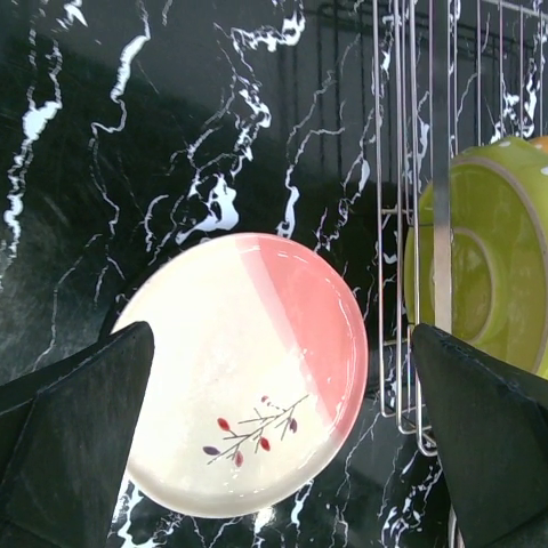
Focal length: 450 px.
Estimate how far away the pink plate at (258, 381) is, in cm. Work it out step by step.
Real span ≈ 20.9 cm
Opposite edges: (229, 235), (258, 510)
Span in pixels = √((258 - 229)² + (510 - 235)²) = 277 px
Depth = focal length · real span / span in pixels = 450 · 20.9 / 277 = 34.0 cm
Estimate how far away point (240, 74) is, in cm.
32.1
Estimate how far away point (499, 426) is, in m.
0.089
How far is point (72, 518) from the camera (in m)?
0.093
